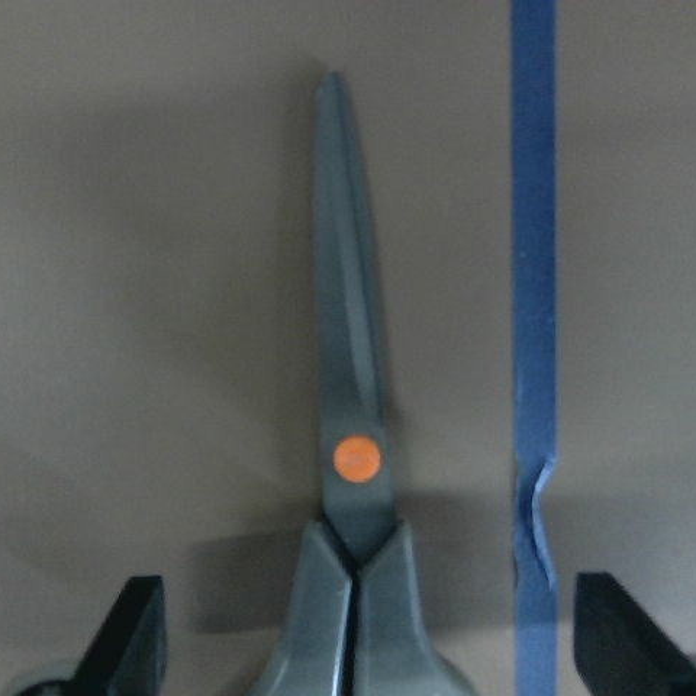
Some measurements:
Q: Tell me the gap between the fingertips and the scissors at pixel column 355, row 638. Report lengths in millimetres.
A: 16 millimetres
